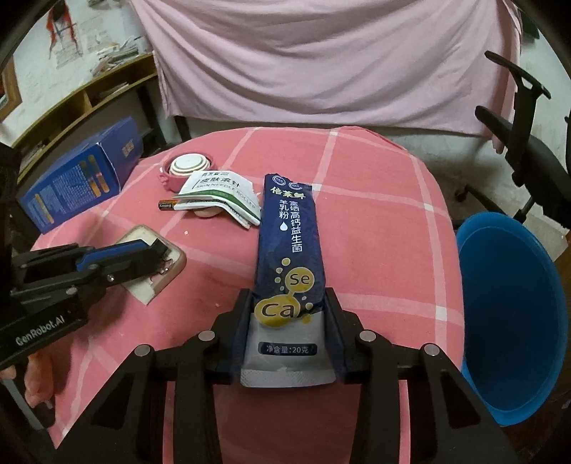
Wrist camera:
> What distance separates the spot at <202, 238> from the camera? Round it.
about 15 centimetres
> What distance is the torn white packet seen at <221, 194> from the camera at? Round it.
about 15 centimetres
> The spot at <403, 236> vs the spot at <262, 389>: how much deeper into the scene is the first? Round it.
about 6 centimetres
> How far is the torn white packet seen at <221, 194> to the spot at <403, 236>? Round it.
about 13 centimetres
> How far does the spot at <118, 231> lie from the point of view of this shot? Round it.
about 16 centimetres
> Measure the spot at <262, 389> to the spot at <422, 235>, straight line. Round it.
about 14 centimetres
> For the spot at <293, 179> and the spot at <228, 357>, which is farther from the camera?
the spot at <293, 179>
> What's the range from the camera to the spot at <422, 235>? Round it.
about 14 centimetres
